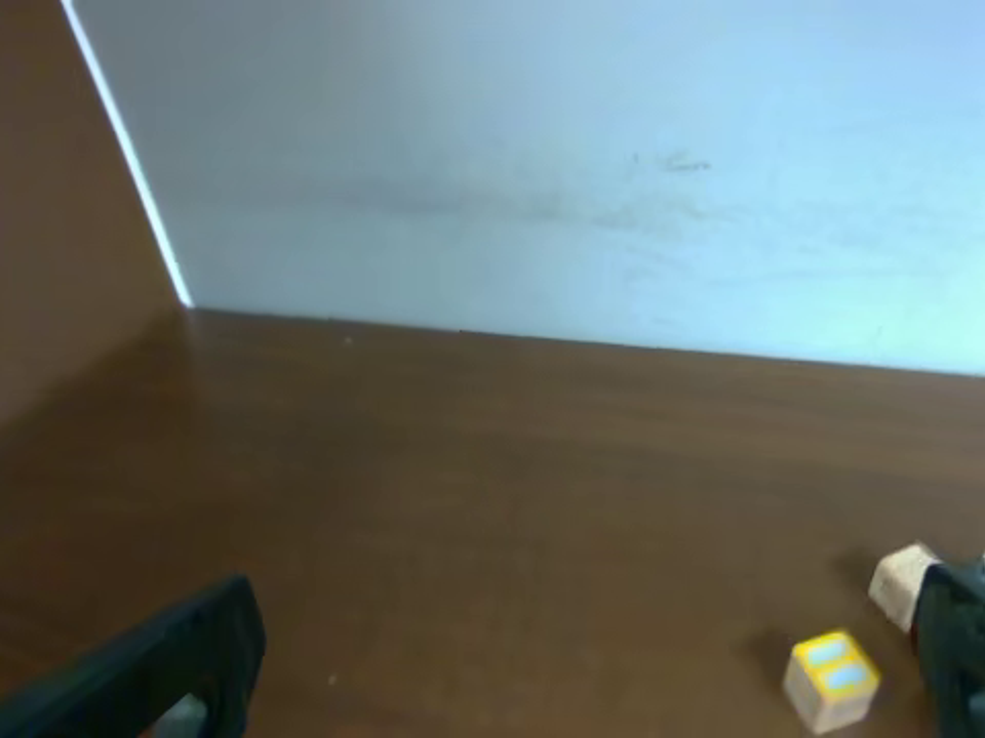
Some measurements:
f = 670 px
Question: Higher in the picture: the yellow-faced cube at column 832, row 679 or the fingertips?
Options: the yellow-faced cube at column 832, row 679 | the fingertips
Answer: the fingertips

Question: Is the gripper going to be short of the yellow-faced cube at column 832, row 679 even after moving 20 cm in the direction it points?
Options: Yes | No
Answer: No

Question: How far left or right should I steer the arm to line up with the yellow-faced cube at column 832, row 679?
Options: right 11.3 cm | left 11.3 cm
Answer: right 11.3 cm

